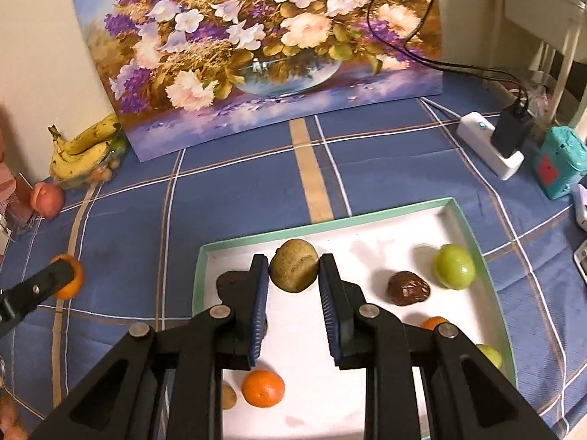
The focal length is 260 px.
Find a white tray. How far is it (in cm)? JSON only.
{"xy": [318, 417], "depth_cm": 17.6}
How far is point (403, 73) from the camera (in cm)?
38.9
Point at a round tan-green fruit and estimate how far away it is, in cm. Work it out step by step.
Pixel: (295, 266)
Edges: (282, 289), (308, 242)
Span in pixels = sqrt((308 - 282)^2 + (289 - 242)^2) = 54 px
Physical span ≈ 2.4 cm
Depth = focal length * physical span / span in pixels = 260 * 2.4 / 54 = 11.6 cm
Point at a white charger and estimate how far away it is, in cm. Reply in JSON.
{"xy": [474, 128], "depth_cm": 31.8}
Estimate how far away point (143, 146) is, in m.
0.429
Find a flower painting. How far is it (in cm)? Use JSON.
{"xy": [225, 21], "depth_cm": 31.9}
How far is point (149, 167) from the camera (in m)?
0.433
